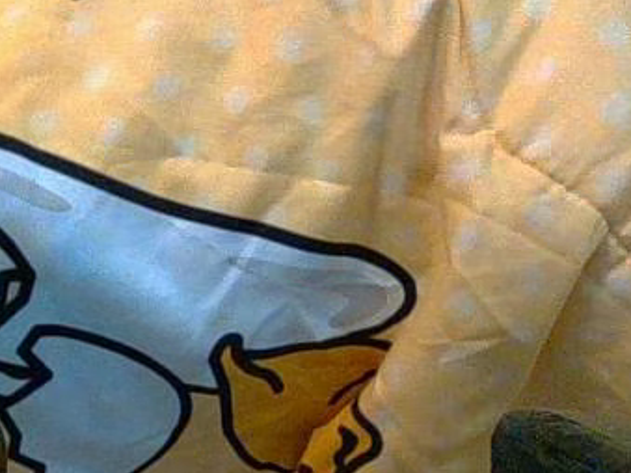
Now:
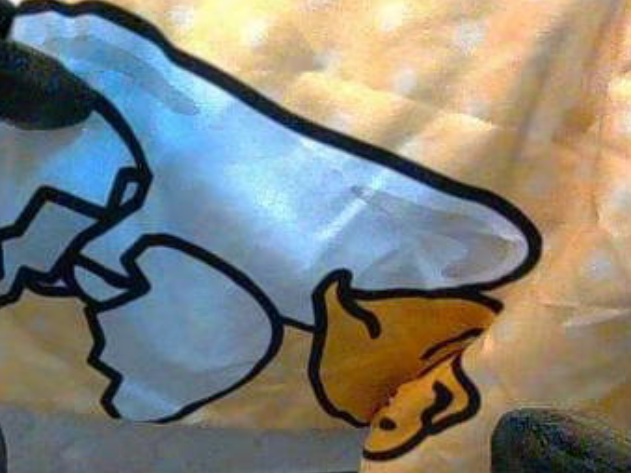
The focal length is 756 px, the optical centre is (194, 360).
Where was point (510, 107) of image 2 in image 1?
[359, 168]
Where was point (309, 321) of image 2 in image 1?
[212, 385]
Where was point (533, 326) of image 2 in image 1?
[414, 366]
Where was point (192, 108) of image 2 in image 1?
[63, 205]
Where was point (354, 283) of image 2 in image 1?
[246, 345]
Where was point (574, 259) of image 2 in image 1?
[438, 301]
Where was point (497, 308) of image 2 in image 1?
[387, 349]
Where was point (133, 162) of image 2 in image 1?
[11, 264]
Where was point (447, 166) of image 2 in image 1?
[312, 228]
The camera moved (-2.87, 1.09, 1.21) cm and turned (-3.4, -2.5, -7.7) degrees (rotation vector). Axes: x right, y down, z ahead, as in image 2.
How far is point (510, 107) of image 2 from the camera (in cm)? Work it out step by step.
Match in image 1: (359, 168)
Lens distortion: small
Without the rotation = (359, 168) rotated by (3.4, 2.5, 7.7) degrees = (425, 144)
Parallax in x = 425 - 510 = -85 px
Pixels from centre = 425 - 194 = 231 px
Depth = (focal length · move right - pixels from centre · move ahead) / parallax = (756 · (-2.87) - 231 · 1.21) / (-85) = (-2169.72 - 279.51) / (-85) = -2449.23 / (-85) = 28.8 cm
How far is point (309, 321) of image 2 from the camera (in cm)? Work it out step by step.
Match in image 1: (212, 385)
Lens distortion: small
Without the rotation = (212, 385) rotated by (3.4, 2.5, 7.7) degrees = (244, 345)
Parallax in x = 244 - 309 = -65 px
Pixels from centre = 244 - 194 = 50 px
Depth = (focal length · move right - pixels from centre · move ahead) / parallax = (756 · (-2.87) - 50 · 1.21) / (-65) = (-2169.72 - 60.5) / (-65) = -2230.22 / (-65) = 34.3 cm
